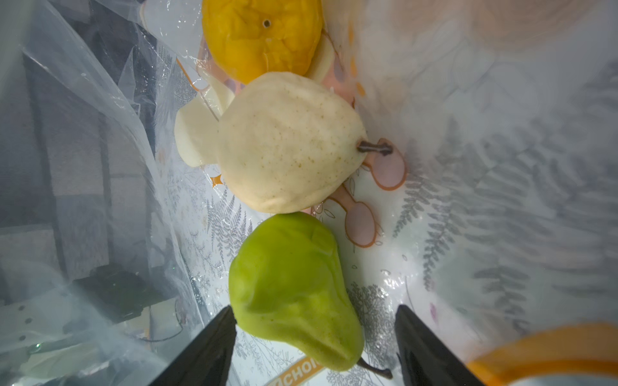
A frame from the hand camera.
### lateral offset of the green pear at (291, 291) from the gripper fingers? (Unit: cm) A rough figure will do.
1 cm left.

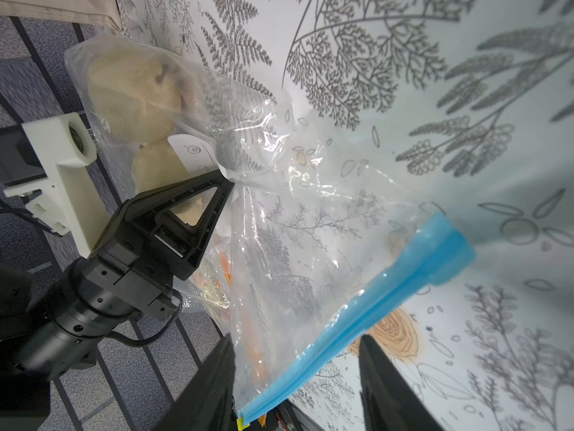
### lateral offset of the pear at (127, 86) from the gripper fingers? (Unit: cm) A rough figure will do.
13 cm left.

